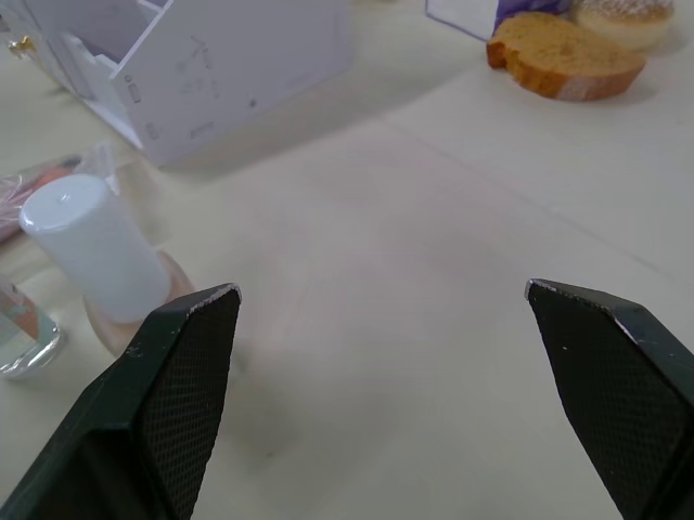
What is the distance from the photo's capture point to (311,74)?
14.15 inches

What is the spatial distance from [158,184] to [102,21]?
0.504 feet

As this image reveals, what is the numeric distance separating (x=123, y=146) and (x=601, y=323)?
0.36 meters

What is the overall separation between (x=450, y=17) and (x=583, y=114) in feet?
0.61

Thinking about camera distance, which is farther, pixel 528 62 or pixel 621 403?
pixel 528 62

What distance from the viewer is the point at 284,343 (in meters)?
0.21

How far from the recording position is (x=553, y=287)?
3.63 inches

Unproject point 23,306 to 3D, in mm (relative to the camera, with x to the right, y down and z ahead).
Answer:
(-151, 22, 192)

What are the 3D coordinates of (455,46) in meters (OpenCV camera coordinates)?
(0.102, -0.205, 0.406)

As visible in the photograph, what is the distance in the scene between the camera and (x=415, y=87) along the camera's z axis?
366mm

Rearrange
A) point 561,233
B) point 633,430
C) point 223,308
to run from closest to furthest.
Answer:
1. point 633,430
2. point 223,308
3. point 561,233

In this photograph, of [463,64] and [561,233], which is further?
[463,64]

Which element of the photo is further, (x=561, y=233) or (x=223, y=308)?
(x=561, y=233)

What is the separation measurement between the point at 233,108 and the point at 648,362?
31.9cm

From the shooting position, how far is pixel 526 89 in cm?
35.3

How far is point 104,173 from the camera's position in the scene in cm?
30.9

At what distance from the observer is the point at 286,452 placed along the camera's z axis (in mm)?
170

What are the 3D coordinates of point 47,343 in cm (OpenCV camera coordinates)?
(-15.2, 4.3, 20.9)

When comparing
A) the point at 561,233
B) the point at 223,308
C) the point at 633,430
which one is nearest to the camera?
the point at 633,430

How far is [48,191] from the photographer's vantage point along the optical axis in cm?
12.0

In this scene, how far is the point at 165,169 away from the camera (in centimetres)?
31.6

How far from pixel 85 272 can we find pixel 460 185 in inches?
9.04

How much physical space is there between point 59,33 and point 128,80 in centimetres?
12.3
